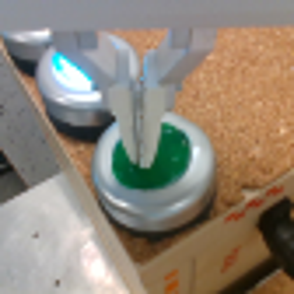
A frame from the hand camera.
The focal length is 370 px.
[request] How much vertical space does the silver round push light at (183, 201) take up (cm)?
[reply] Roughly 3.8 cm
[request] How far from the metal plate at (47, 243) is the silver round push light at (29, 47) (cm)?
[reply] Roughly 47.9 cm
